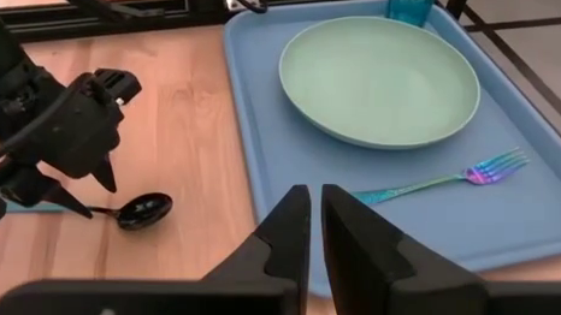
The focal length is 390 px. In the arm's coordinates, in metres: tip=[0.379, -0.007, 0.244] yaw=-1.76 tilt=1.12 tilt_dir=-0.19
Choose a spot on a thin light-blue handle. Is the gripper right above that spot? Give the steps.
Thin light-blue handle: at (376, 195)
Spot straight below the gripper: below the picture
Error right in the picture ~ 0.093 m
Error up in the picture ~ 0.169 m
Picture right, in the arm's axes = (cos(yaw), sin(yaw)) = (cos(-1.76), sin(-1.76)) = (-0.188, -0.982)
Picture up, in the arm's axes = (-sin(yaw), cos(yaw)) = (0.982, -0.188)
Move = error right * picture right + error up * picture up = 0.093 * (-0.188, -0.982) + 0.169 * (0.982, -0.188) = (0.148, -0.123) m
New position = tip + move = (0.379, -0.007) + (0.148, -0.123) = (0.527, -0.130) m
Length of the move = sqrt(0.148**2 + (-0.123)**2) = 0.192 m
Lined up (within 0.02 m)? 0.192 >= 0.02, so no
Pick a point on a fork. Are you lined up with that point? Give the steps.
Fork: at (488, 172)
Spot straight below the gripper: below the picture
Error right in the picture ~ 0.221 m
Error up in the picture ~ 0.199 m
Picture right, in the arm's axes = (cos(yaw), sin(yaw)) = (cos(-1.76), sin(-1.76)) = (-0.188, -0.982)
Picture up, in the arm's axes = (-sin(yaw), cos(yaw)) = (0.982, -0.188)
Move = error right * picture right + error up * picture up = 0.221 * (-0.188, -0.982) + 0.199 * (0.982, -0.188) = (0.154, -0.254) m
New position = tip + move = (0.379, -0.007) + (0.154, -0.254) = (0.533, -0.261) m
Length of the move = sqrt(0.154**2 + (-0.254)**2) = 0.297 m
Lined up (within 0.02 m)? 0.297 >= 0.02, so no
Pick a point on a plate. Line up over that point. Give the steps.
Plate: at (378, 82)
Spot straight below the gripper: below the picture
Error right in the picture ~ 0.125 m
Error up in the picture ~ 0.343 m
Picture right, in the arm's axes = (cos(yaw), sin(yaw)) = (cos(-1.76), sin(-1.76)) = (-0.188, -0.982)
Picture up, in the arm's axes = (-sin(yaw), cos(yaw)) = (0.982, -0.188)
Move = error right * picture right + error up * picture up = 0.125 * (-0.188, -0.982) + 0.343 * (0.982, -0.188) = (0.313, -0.187) m
New position = tip + move = (0.379, -0.007) + (0.313, -0.187) = (0.692, -0.194) m
Length of the move = sqrt(0.313**2 + (-0.187)**2) = 0.365 m
Lined up already (within 0.02 m)? 0.365 >= 0.02, so no
